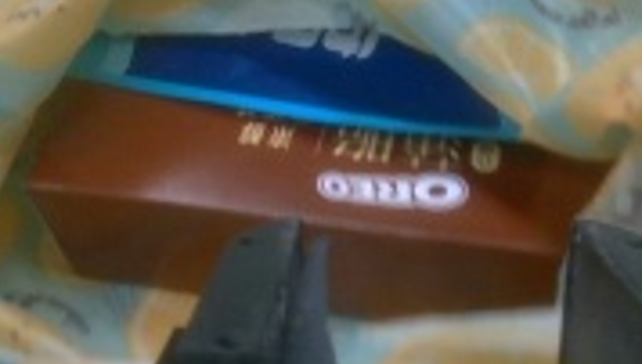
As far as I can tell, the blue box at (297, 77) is 10 inches from the camera.
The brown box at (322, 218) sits 8 inches from the camera.
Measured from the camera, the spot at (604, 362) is 3 inches away.
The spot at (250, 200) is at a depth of 9 inches.
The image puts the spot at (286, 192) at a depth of 9 inches.
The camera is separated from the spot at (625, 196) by 8 inches.
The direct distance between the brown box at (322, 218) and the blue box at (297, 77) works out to 2 inches.
